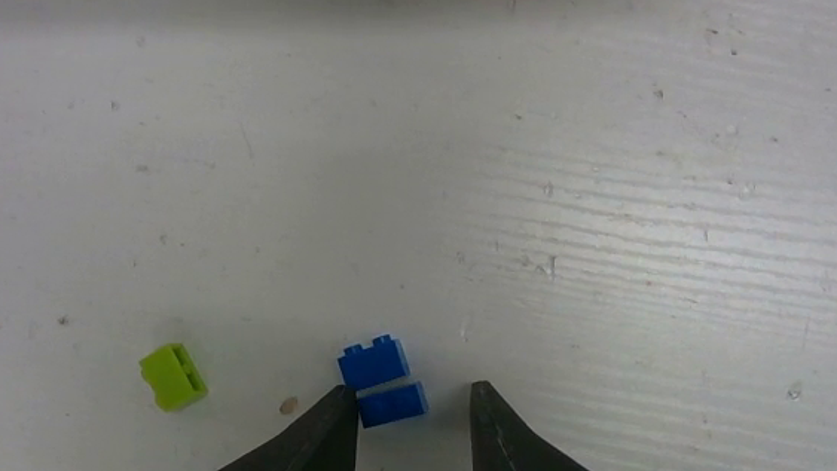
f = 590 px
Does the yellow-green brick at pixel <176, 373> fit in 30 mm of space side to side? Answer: yes
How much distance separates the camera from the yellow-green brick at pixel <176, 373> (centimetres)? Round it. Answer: I'd estimate 16 cm.
